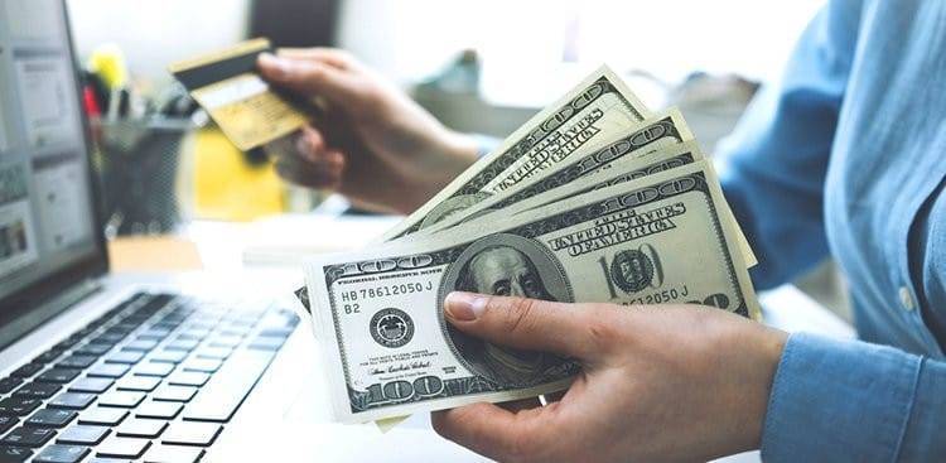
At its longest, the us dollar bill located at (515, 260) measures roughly 0.160 m.
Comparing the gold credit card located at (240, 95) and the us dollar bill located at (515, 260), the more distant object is the gold credit card.
